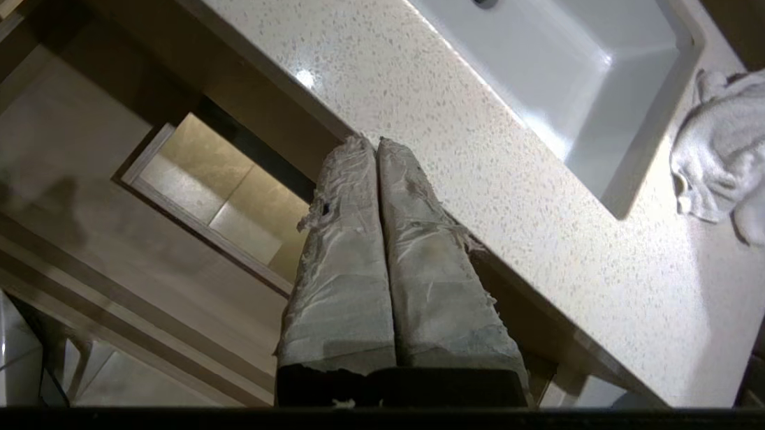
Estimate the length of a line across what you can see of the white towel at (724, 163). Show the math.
True size ≈ 17.3 cm
Edges: (724, 75), (724, 218)
Size in pixels = 218 - 75 = 143 px
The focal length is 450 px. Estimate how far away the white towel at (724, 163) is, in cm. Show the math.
Depth = focal length × true size / size in pixels = 450 × 17.3 / 143 = 54.4 cm
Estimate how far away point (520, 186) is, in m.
0.423
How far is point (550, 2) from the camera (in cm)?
63.5
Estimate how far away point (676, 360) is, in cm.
51.0
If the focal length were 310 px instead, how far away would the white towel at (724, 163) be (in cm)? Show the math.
Depth = focal length × true size / size in pixels = 310 × 17.3 / 143 = 37.5 cm
